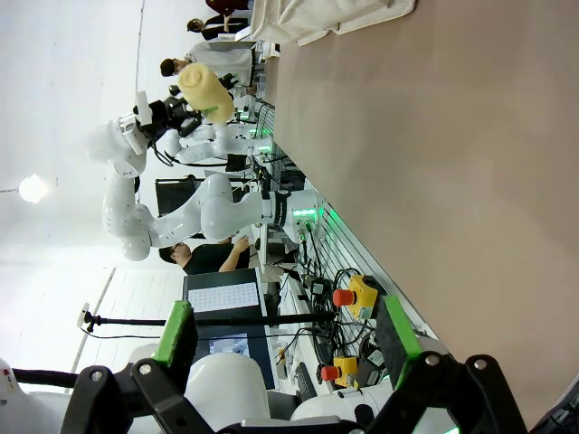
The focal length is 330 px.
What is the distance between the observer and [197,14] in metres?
4.67

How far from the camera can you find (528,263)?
0.19 m

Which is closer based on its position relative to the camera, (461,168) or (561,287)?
(561,287)

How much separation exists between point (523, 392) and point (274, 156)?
2.12 m

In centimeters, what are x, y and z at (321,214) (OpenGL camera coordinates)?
(10.2, 2.8, -106.4)

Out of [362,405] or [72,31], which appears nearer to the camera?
[362,405]

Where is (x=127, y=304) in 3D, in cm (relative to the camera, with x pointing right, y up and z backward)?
(-222.8, -110.5, -402.5)

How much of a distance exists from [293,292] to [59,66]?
19.027 ft

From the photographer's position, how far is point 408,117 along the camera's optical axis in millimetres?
349

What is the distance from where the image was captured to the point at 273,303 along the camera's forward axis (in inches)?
60.30

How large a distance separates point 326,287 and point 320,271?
9.1 cm

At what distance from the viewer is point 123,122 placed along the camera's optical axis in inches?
26.56

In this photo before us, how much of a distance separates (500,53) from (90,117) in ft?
19.74

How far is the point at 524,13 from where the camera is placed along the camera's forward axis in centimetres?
16.6

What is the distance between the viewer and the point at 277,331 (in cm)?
134.6

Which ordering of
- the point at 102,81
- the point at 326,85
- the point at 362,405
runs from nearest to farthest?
1. the point at 362,405
2. the point at 326,85
3. the point at 102,81

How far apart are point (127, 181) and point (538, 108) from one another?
0.88 meters

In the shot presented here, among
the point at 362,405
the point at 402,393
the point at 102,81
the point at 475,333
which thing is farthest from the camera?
the point at 102,81

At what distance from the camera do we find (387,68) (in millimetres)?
387

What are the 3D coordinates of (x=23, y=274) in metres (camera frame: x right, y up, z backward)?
(-4.139, -0.794, -3.869)

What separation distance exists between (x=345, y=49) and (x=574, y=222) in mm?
491

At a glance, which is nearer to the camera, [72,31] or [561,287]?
[561,287]

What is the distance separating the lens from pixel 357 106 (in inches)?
18.94
